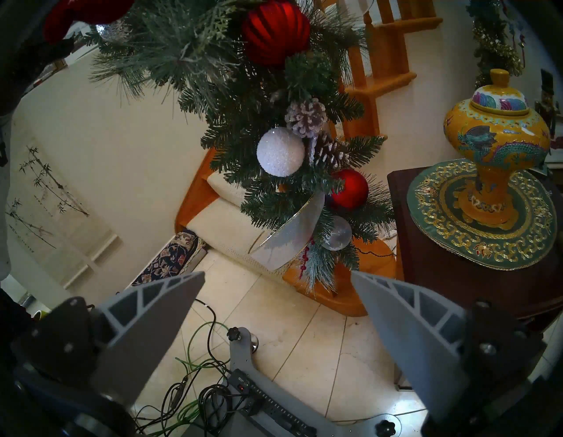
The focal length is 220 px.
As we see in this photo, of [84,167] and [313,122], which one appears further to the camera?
[84,167]

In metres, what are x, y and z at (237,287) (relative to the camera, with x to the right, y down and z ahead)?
(-0.260, 0.407, 1.249)

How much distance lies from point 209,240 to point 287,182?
1201mm

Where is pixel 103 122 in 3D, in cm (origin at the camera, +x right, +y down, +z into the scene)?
(-106.8, -57.3, 109.6)

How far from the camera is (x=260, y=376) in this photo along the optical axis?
0.76 metres

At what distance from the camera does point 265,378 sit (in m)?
0.75

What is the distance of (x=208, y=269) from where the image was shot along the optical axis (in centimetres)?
145.8

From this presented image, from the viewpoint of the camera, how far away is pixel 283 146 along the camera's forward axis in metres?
0.28

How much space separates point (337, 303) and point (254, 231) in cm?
68.7

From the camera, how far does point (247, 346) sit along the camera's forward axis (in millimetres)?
870

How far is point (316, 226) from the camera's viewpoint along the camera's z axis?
1.296 ft

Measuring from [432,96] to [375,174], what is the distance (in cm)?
38.8

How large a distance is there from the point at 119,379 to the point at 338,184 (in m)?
0.28

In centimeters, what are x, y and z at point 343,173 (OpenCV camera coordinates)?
(11.0, -7.9, 37.3)

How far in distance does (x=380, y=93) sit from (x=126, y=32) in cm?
78.4

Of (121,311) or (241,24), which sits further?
(241,24)

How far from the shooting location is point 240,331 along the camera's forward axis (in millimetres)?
916

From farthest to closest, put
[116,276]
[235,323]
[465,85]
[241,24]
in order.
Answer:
[116,276], [235,323], [465,85], [241,24]

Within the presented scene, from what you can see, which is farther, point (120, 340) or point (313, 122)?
point (313, 122)

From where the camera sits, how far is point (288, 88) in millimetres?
215

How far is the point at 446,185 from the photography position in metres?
0.35

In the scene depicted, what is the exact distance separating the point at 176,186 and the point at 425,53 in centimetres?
164.8

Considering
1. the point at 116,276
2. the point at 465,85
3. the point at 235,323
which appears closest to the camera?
the point at 465,85
